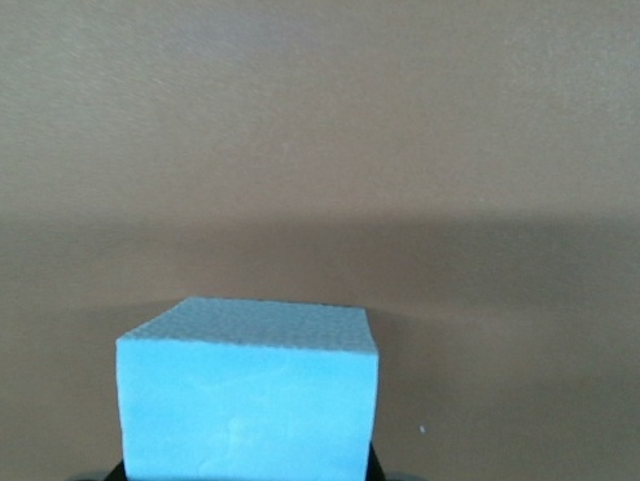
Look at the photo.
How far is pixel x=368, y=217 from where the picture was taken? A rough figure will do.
16 cm.

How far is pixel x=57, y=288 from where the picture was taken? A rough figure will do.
16 cm.

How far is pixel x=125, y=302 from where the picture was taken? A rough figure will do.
17 cm.

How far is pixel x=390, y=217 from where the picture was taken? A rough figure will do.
16 cm.

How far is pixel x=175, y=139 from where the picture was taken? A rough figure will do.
16 cm.

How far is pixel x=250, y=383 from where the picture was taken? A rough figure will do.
11 cm.

